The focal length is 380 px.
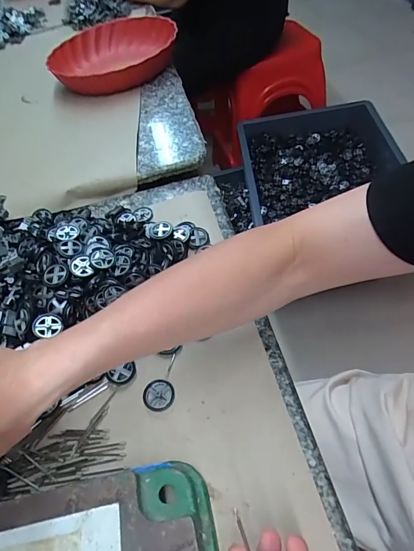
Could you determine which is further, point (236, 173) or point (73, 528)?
point (236, 173)

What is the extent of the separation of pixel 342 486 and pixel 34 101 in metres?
0.785

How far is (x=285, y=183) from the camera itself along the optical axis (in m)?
1.149

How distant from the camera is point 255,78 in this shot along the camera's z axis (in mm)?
1231

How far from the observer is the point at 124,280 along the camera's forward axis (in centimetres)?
38.7

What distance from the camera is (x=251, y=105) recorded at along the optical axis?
131.5cm

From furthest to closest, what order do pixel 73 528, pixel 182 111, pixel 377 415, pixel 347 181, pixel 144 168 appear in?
1. pixel 347 181
2. pixel 182 111
3. pixel 144 168
4. pixel 377 415
5. pixel 73 528

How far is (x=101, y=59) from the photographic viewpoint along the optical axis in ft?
2.509

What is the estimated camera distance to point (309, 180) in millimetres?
1149

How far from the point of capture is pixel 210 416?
0.322 meters

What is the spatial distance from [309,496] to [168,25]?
0.774 m

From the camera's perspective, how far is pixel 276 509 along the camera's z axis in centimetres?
27.5

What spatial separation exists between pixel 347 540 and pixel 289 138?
3.720 ft

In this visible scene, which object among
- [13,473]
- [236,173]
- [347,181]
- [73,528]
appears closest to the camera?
[73,528]

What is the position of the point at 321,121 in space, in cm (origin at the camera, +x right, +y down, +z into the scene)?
(35.2, -47.6, 119.6)

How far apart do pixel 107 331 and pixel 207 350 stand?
0.419 feet

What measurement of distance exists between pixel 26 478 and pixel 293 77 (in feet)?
4.217

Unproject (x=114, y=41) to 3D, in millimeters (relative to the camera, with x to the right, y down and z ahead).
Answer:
(-186, -469, 763)

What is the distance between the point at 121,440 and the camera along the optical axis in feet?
1.048

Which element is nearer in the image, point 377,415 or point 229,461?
point 229,461

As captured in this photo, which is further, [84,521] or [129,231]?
[129,231]

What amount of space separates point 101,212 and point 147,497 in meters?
0.357

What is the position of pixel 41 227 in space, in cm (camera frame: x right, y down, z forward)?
(-19.9, -5.8, 45.4)
